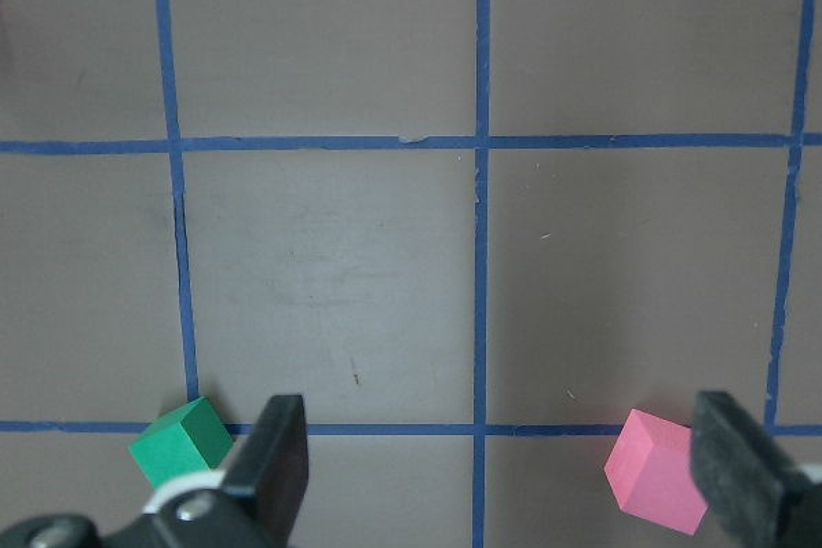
Does nudging the green cube near (187, 441) toward the right edge of the picture mean closing in on the pink cube near (647, 466) sideways?
=> yes
Which direction, left or right, is a sideways-moving arm going if it passes over the pink cube near (647, 466) before the green cube near (187, 441)?
=> left
